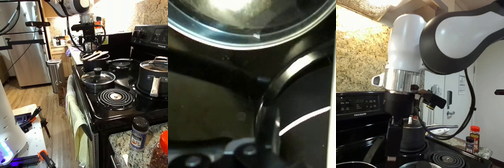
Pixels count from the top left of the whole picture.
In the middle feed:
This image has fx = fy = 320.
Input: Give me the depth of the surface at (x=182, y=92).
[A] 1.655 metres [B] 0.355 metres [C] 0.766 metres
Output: [B]
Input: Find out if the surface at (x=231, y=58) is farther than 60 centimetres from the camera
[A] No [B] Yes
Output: [A]
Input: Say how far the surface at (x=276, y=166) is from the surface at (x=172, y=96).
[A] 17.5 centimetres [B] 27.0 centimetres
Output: [B]
